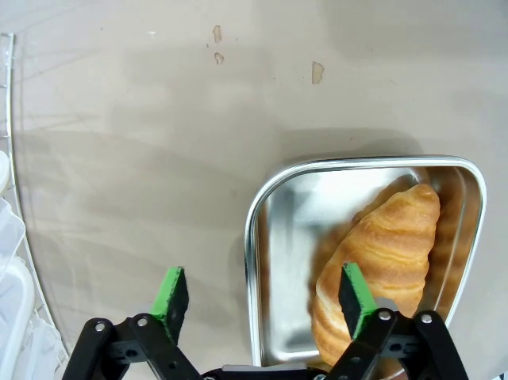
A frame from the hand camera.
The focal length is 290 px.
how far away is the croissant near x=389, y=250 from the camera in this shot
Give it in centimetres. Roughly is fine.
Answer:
15
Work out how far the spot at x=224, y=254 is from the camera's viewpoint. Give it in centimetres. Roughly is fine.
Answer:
18
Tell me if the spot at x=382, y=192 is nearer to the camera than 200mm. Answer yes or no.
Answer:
yes
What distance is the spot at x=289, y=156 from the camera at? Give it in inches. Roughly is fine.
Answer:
6
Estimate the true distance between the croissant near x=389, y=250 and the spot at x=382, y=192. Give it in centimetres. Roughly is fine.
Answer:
4
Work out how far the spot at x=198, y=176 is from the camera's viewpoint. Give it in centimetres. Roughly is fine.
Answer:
16
